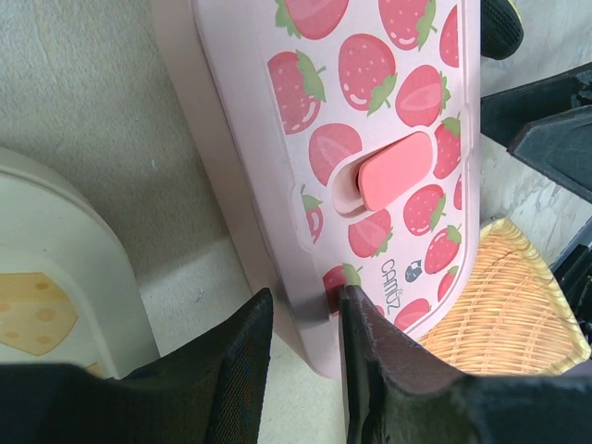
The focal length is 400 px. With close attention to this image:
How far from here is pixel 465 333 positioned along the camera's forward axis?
30.7 cm

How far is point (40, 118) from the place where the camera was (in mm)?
125

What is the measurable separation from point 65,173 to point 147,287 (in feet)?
0.17

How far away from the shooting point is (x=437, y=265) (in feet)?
0.57

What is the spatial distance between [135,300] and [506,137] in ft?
0.54

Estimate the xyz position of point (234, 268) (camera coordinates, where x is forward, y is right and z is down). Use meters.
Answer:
(0.179, -0.027, 0.021)

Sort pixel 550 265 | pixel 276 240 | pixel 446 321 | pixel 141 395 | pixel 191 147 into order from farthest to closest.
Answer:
pixel 550 265 > pixel 446 321 > pixel 191 147 > pixel 276 240 > pixel 141 395

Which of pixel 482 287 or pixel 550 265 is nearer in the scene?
pixel 482 287

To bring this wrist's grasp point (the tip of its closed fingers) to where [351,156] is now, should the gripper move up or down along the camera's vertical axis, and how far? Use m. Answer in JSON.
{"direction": "up", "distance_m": 0.047}

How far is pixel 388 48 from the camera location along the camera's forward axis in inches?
4.77

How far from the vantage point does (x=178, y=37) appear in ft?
0.36

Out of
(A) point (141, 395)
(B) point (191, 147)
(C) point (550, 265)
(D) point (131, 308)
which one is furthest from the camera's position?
(C) point (550, 265)

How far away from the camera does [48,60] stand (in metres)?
0.12

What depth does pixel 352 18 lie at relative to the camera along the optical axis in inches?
4.41

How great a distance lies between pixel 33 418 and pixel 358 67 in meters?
0.11

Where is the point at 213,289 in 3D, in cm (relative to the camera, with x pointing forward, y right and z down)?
(17.6, -3.5, 2.9)

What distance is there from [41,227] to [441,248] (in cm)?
14.5

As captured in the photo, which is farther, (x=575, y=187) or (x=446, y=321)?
(x=446, y=321)

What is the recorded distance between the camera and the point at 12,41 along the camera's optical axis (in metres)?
0.12

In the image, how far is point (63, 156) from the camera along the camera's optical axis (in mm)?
131

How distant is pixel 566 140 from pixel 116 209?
0.16 meters

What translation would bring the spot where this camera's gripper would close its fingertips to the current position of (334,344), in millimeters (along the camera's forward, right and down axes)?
(11, 10, 24)

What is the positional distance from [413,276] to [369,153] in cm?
6.5

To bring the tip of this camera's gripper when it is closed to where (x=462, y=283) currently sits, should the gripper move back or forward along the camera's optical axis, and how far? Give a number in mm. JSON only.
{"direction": "forward", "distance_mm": 43}

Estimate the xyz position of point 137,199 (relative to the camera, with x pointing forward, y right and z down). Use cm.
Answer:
(14.7, -5.6, -0.8)

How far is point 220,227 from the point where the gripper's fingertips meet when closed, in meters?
0.05

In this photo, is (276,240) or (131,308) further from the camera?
(276,240)
